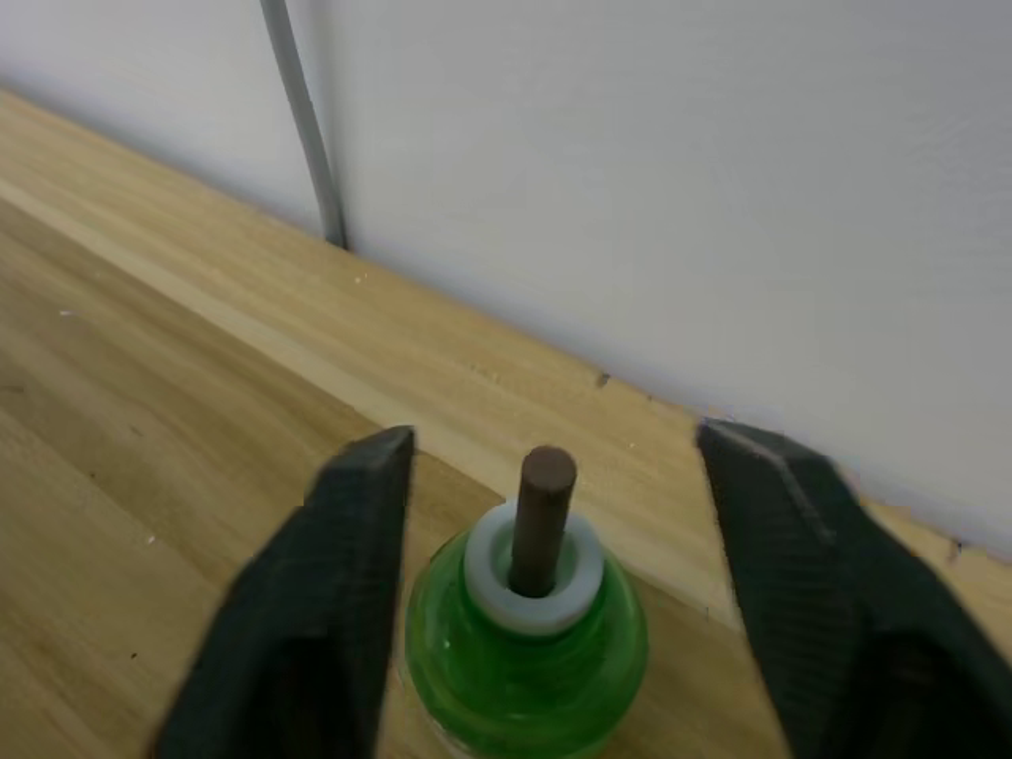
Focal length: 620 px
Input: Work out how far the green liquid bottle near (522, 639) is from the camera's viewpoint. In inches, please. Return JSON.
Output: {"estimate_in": 4}
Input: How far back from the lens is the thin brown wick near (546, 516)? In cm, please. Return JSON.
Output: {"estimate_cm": 9}
